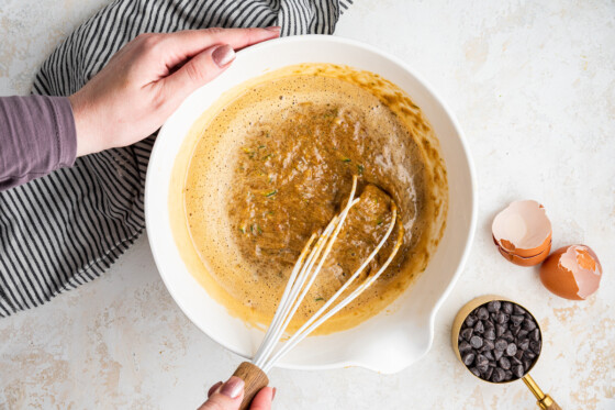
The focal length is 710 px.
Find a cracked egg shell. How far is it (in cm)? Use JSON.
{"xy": [523, 233], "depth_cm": 56.3}
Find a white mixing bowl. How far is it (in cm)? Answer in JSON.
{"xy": [412, 306], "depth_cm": 52.1}
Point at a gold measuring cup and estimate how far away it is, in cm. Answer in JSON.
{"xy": [526, 377], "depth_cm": 56.0}
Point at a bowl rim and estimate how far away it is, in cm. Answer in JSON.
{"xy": [463, 150], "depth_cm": 47.4}
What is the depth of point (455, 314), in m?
0.575
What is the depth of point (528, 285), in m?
0.579
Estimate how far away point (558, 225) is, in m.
0.576
